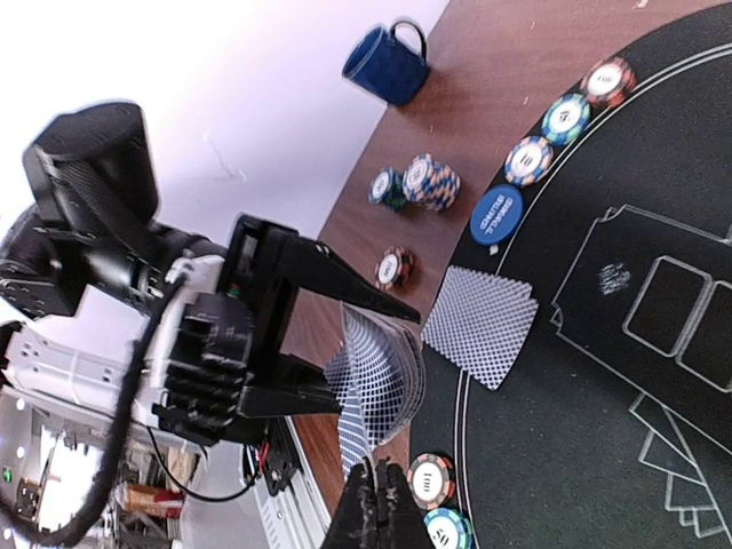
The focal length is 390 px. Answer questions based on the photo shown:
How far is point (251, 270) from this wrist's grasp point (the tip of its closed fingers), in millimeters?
122

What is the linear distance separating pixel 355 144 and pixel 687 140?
49.6 cm

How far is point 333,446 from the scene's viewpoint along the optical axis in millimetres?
348

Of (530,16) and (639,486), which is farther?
(530,16)

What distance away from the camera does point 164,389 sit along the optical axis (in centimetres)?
10.3

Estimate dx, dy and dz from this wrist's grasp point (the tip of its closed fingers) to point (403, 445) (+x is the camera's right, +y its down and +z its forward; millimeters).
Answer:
(23, 79, 186)

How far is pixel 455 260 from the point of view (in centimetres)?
30.3

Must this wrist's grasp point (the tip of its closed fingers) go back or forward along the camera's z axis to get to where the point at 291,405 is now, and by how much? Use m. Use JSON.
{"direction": "forward", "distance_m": 0.096}

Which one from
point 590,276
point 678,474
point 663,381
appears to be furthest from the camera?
point 590,276

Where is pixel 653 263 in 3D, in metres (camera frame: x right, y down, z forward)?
(0.150, -0.004, 0.169)

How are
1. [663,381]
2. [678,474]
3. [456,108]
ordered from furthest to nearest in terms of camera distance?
[456,108] → [663,381] → [678,474]

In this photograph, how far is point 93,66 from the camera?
40.2 centimetres

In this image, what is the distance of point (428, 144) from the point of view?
0.404 m

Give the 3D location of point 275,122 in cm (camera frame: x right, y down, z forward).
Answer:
(-14.5, -22.2, 54.3)

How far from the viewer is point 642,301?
17.0cm

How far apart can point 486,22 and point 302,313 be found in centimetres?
44.4

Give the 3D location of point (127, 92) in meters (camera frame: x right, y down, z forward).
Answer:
(-0.351, -0.257, 0.441)

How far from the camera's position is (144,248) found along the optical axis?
0.593ft

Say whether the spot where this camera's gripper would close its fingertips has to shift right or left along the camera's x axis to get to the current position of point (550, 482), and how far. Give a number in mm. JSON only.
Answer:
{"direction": "right", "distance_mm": 95}

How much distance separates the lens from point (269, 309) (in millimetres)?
192

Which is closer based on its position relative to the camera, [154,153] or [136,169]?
[136,169]

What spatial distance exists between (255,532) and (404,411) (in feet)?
1.324

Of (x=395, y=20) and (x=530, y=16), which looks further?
(x=395, y=20)

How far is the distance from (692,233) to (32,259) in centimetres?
36.9

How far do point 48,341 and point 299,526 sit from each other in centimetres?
34.4

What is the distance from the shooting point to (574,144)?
0.780 feet

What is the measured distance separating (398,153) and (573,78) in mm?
235
